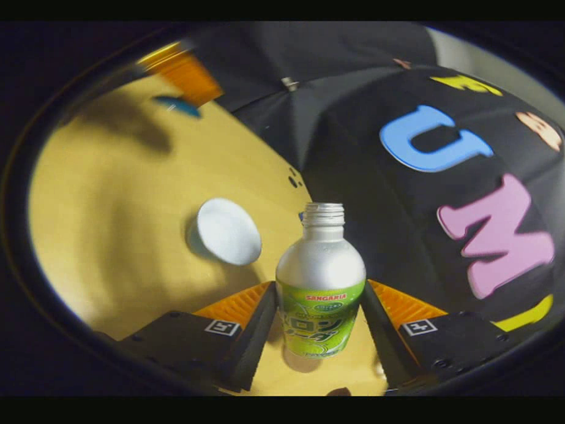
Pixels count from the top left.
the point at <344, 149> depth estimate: 59.8 cm.
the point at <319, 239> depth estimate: 11.8 cm.
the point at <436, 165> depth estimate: 37.6 cm.
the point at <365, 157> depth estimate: 54.2 cm.
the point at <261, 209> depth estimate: 33.8 cm.
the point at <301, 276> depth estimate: 10.7 cm.
